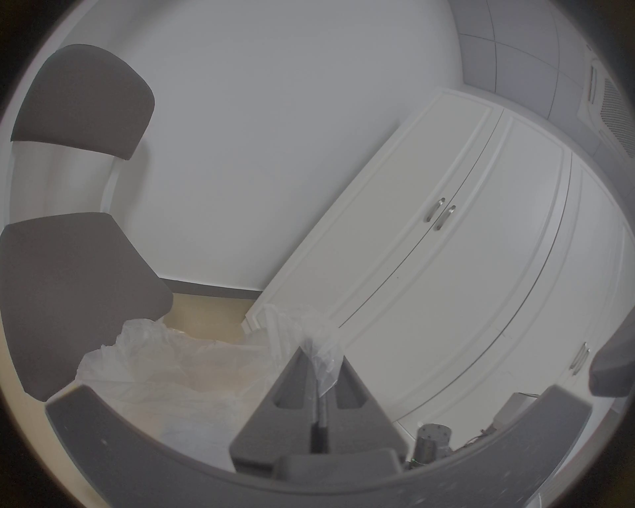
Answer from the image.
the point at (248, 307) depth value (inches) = 43.2
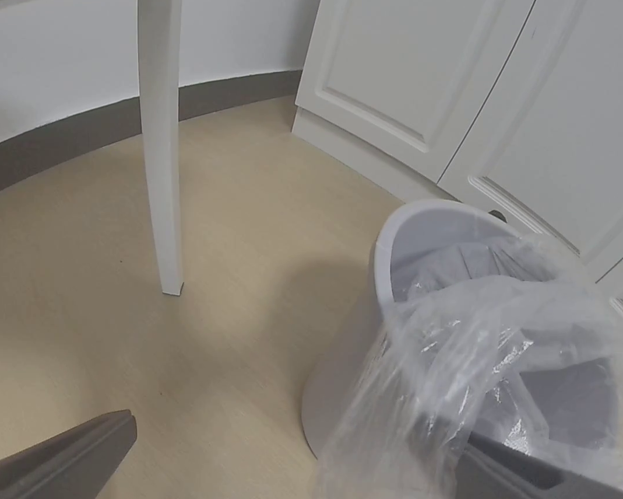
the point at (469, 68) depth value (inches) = 19.4
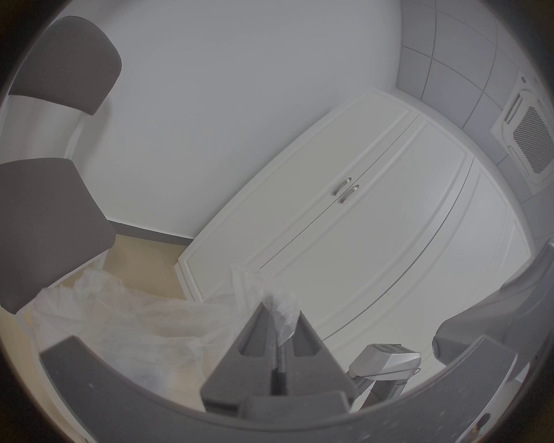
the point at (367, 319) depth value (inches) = 17.5
